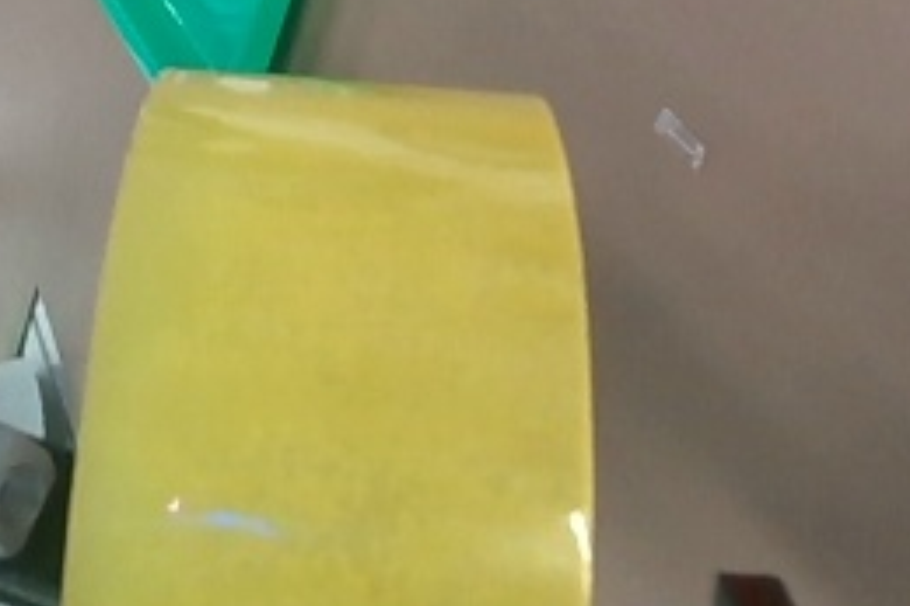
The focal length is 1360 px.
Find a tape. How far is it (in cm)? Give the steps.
Location: (327, 499)
Opposite edges: (75, 514), (593, 514)
Span in the image = 593 - 75 = 518 px
Actual span ~ 5.9 cm
Distance from the camera = focal length * actual span / span in the image = 1360 * 5.9 / 518 = 15.5 cm
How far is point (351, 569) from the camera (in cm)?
15.2
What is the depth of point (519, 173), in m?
0.181
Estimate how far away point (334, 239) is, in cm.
17.1
